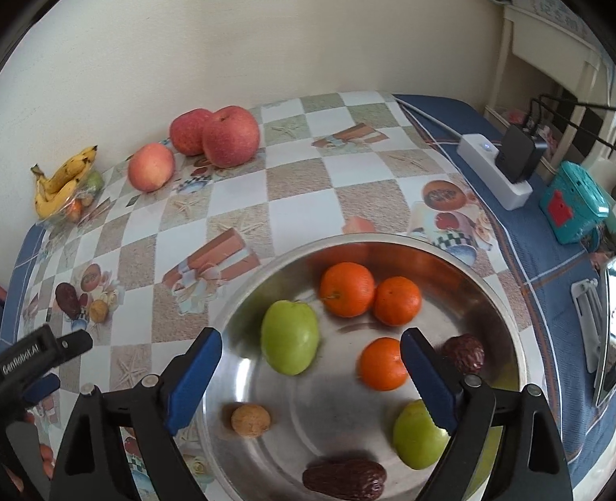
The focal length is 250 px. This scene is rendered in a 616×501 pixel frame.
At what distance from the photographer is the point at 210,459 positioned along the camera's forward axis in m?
0.104

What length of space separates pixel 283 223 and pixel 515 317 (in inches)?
9.25

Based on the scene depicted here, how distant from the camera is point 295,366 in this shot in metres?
0.148

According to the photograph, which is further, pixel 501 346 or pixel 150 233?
pixel 150 233

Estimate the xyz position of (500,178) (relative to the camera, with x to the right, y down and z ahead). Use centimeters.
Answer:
(22.7, -8.9, 21.5)

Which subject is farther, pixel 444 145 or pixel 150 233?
pixel 444 145

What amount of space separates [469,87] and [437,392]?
576mm

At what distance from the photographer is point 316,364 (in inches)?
6.47

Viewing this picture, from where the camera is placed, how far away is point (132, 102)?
294mm

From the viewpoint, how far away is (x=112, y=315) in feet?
0.658

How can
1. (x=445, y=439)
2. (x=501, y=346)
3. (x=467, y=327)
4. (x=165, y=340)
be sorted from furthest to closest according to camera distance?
(x=165, y=340) > (x=467, y=327) > (x=501, y=346) > (x=445, y=439)

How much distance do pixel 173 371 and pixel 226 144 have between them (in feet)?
0.825

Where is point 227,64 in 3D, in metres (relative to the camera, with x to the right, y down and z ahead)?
(-0.130, -0.305, 0.297)

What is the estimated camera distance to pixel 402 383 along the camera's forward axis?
0.131 m

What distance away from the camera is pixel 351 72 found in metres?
0.341

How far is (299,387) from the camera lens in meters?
0.156

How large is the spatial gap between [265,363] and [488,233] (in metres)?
0.238
